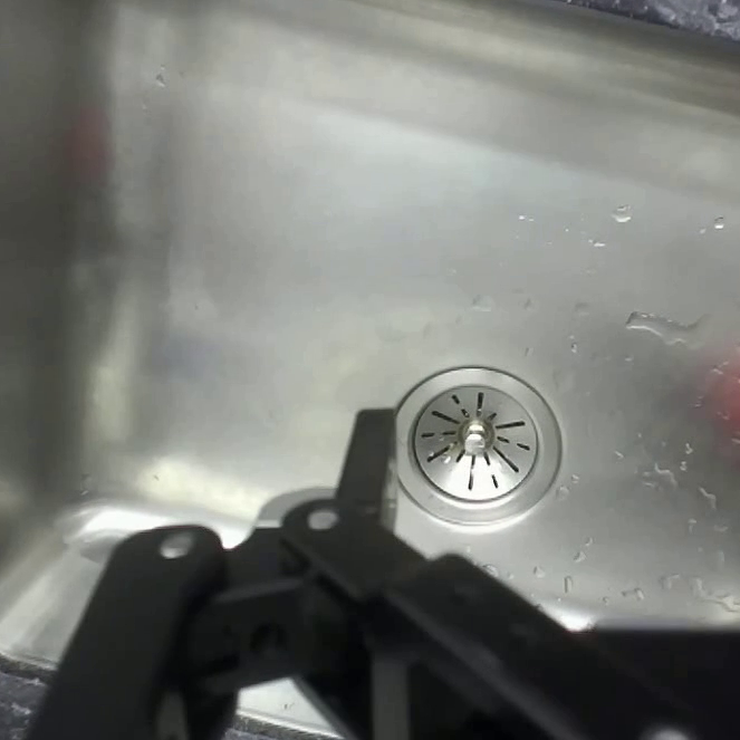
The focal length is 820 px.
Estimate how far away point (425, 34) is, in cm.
45.2
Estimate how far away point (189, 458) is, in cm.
55.8
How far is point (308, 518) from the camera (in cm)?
11.4
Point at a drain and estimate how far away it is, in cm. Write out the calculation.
Position in the image: (476, 420)
Edge pixels: (409, 447), (559, 444)
Span in the image = √((559 - 409)² + (447 - 444)²) = 150 px
Physical span ≈ 9.8 cm
Distance from the camera = focal length · physical span / span in the image = 820 · 9.8 / 150 = 53.6 cm
